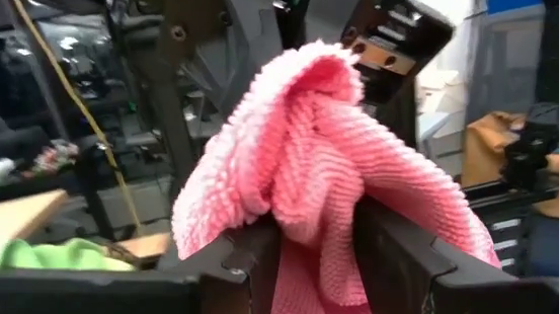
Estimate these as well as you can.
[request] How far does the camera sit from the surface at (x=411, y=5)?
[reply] 0.15 meters
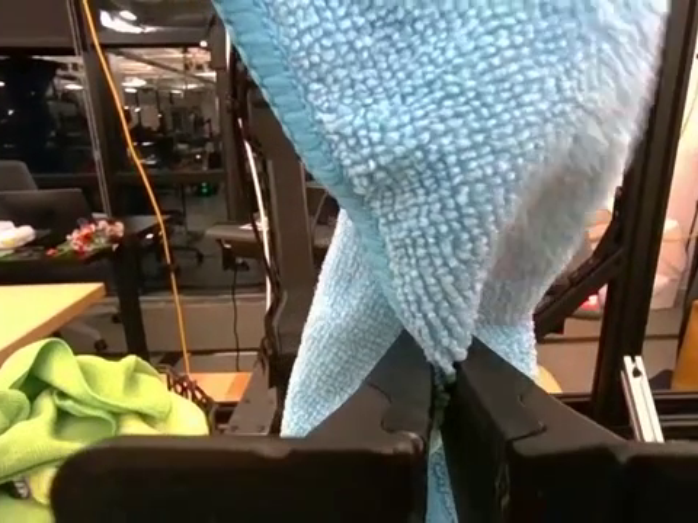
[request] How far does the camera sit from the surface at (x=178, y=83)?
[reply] 3.31 meters
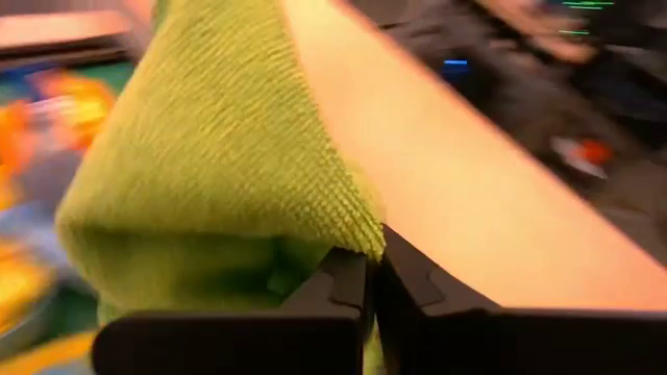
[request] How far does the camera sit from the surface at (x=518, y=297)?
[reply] 0.72 meters
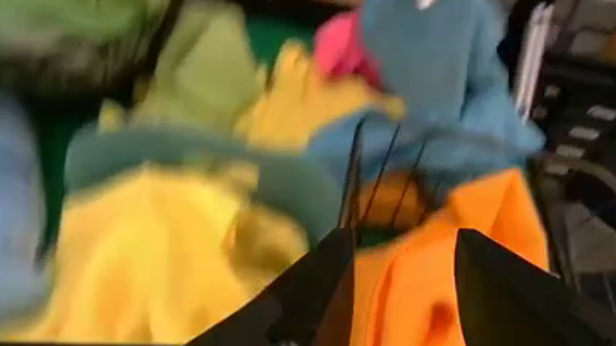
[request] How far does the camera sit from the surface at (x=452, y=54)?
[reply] 0.38 meters
